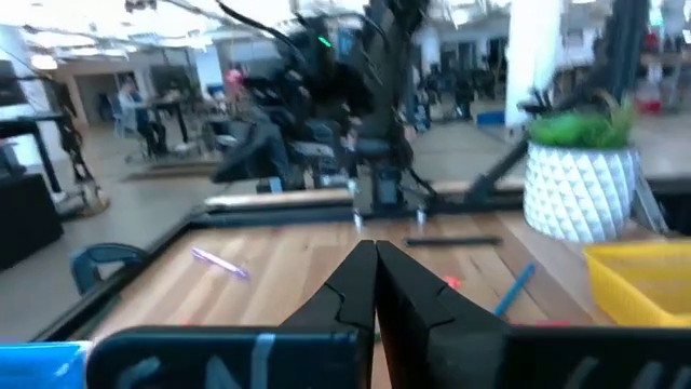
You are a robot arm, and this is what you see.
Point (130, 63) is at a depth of 461 centimeters.
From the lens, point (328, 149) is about 37 centimeters away.
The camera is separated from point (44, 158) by 340 centimeters.
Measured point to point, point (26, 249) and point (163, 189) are 148 centimeters apart.
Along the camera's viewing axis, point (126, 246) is 50 centimeters out.
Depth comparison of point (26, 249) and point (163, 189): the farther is point (163, 189).
